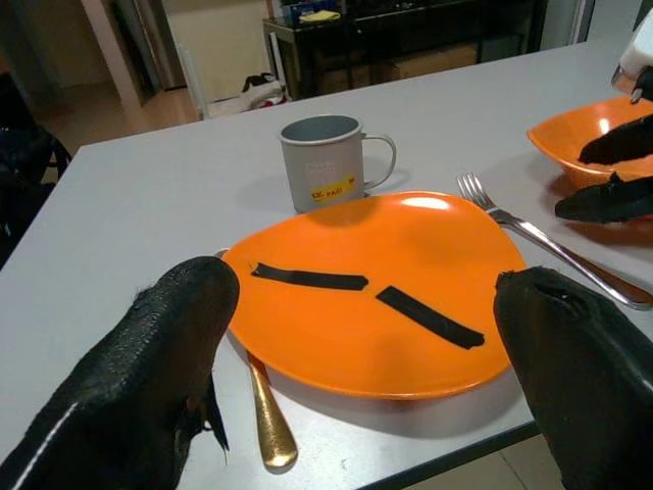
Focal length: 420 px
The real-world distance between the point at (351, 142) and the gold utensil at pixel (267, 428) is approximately 0.241 metres.
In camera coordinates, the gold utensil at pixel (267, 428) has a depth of 0.229 metres.
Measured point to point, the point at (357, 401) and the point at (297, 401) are 0.035 metres apart.
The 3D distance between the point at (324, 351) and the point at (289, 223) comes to 0.149 metres.
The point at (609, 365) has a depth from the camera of 0.063 metres.
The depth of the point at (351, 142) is 0.366 metres.
